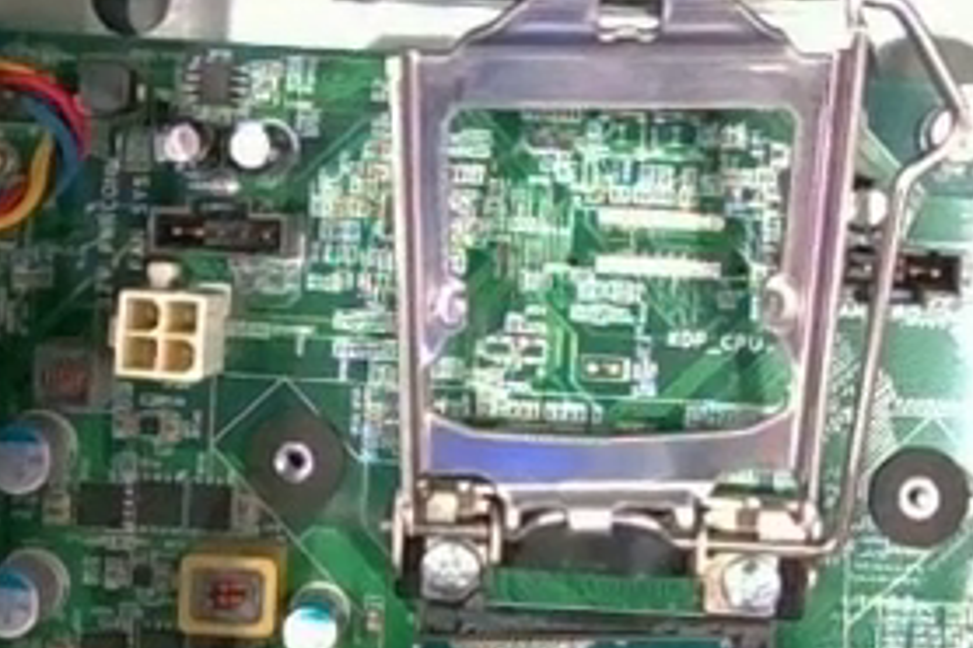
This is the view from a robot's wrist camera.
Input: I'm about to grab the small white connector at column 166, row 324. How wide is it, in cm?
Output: 1.2 cm.
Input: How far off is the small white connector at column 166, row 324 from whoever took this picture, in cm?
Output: 15.5 cm.
